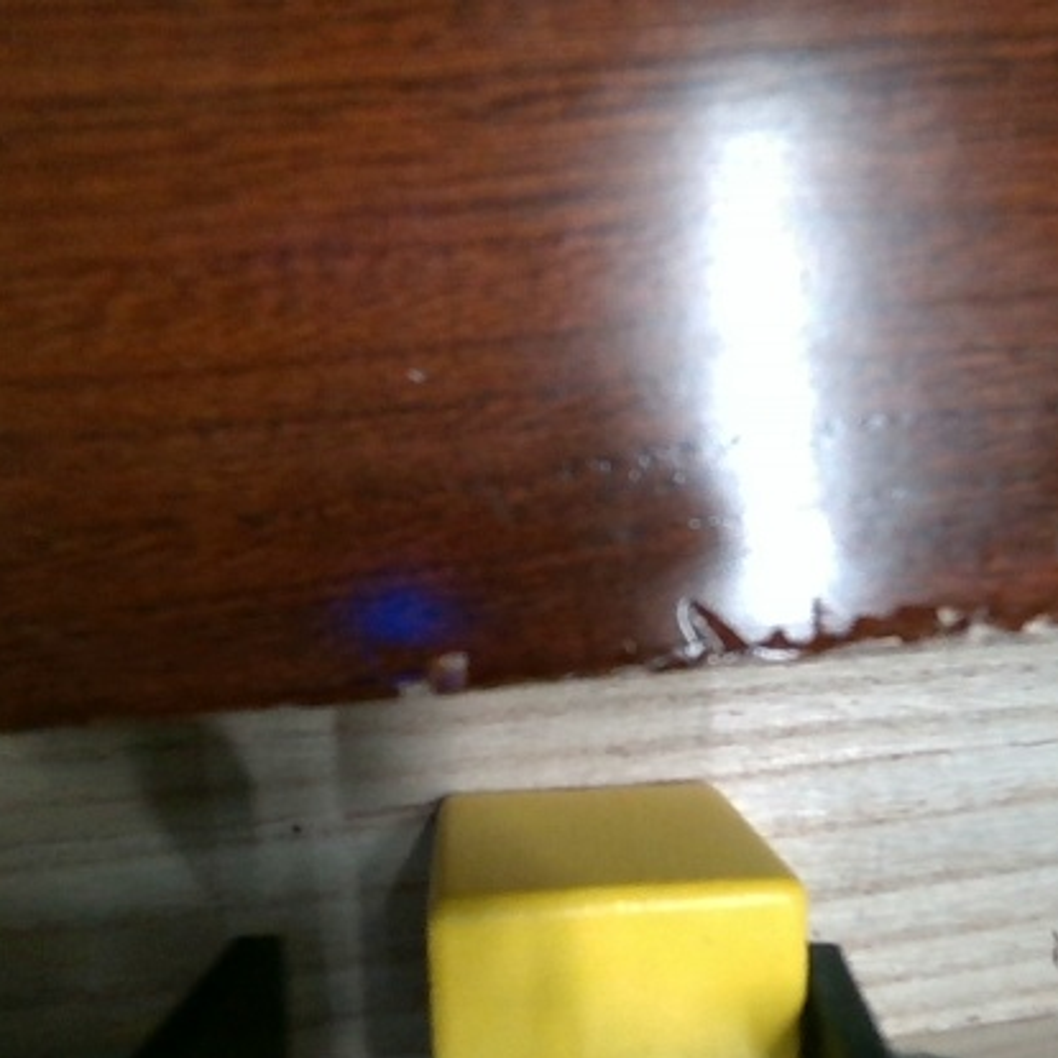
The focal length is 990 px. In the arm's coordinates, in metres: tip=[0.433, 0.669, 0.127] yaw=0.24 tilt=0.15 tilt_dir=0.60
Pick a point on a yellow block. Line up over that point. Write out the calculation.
Yellow block: at (606, 1010)
Going straight down, the gripper lands at: (547, 977)
Offset right in the picture ≈ 0.005 m
Offset up in the picture ≈ 0.011 m (measured in the arm's xy plane; from this camera angle, the point appears below the landing spot)
Picture right, in the arm's axes = (cos(yaw), sin(yaw)) = (cos(0.24), sin(0.24)) = (0.971, 0.238)
Picture up, in the arm's axes = (-sin(yaw), cos(yaw)) = (-0.238, 0.971)
Move = offset right × picture right + offset up × picture up = 0.005 × (0.971, 0.238) + 0.011 × (-0.238, 0.971) = (0.002, 0.012) m
Goal = tip + move = (0.433, 0.669) + (0.002, 0.012) = (0.435, 0.681) m
Length of the move = √(0.002² + 0.012²) = 0.012 m
Lined up already (within 0.02 m)? 0.012 < 0.02, so yes
